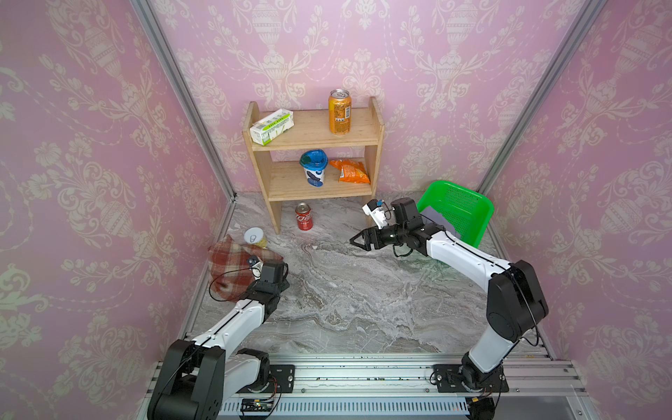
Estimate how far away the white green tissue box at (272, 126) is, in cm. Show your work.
Endpoints: (250, 139), (293, 114)
Actual size ≈ 15.3 cm
Apparent size = sqrt((293 - 250)^2 + (139 - 114)^2) = 50 px
Focal length ≈ 260 px
Distance from the camera = focal length * actual size / apparent size = 260 * 15.3 / 50 = 79.6 cm
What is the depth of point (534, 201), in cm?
93.2
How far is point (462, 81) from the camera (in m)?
0.86
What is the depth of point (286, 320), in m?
0.87
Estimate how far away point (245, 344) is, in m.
0.82
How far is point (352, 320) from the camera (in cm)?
86.6
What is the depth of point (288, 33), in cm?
76.4
